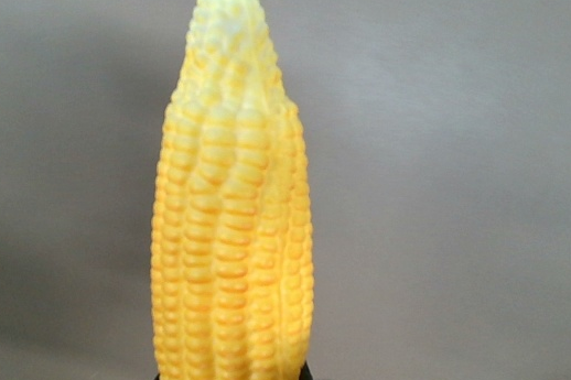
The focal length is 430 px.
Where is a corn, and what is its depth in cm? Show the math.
Pixel: (233, 228)
Endpoints: (153, 217), (310, 217)
Apparent size = 310 - 153 = 157 px
Actual size: about 4.4 cm
Distance from the camera = focal length * actual size / apparent size = 430 * 4.4 / 157 = 12.1 cm
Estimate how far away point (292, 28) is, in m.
0.294
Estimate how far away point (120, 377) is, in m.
0.382
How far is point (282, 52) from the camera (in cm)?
29.9
